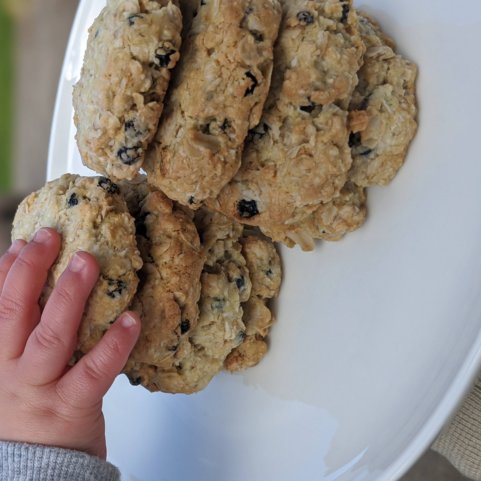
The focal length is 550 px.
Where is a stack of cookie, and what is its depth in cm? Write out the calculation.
Pixel: (160, 277)
Opposite edges: (37, 191), (264, 351)
Size in the image = √((264 − 37)² + (351 − 191)²) = 278 px
Physical size ≈ 10.9 cm
Distance = focal length × physical size / size in the image = 550 × 10.9 / 278 = 21.6 cm
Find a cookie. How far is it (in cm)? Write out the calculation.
Pixel: (221, 310)
Opposite edges: (185, 392), (254, 236)
Size in the image = √((254 − 185)² + (392 − 236)²) = 171 px
Physical size ≈ 7.2 cm
Distance = focal length × physical size / size in the image = 550 × 7.2 / 171 = 23.2 cm
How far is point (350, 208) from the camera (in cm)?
20.3
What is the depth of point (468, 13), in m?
0.182
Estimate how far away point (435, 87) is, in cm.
19.1
